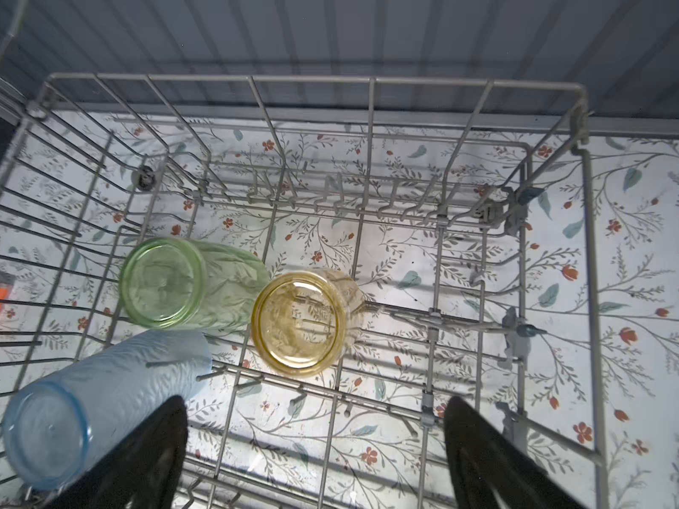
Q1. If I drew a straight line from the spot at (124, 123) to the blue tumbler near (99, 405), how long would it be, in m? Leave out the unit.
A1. 0.463

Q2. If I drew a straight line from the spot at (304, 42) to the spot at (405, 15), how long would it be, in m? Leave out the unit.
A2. 0.124

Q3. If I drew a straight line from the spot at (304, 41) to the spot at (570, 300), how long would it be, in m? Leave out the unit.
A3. 0.423

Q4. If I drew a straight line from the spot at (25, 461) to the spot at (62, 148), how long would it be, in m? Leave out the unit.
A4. 0.503

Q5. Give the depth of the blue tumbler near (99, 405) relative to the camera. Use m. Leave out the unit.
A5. 0.184

